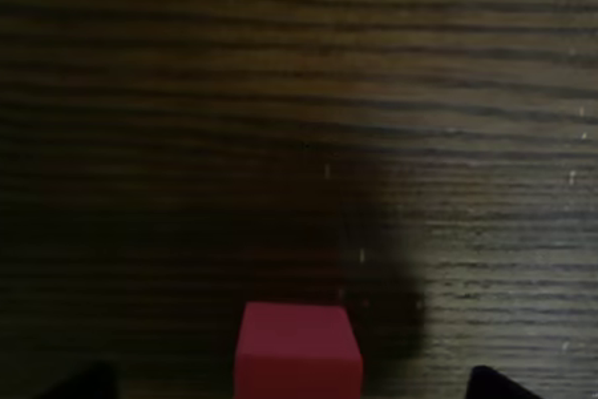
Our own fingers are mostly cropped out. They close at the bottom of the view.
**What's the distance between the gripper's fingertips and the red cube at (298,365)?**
0.013m

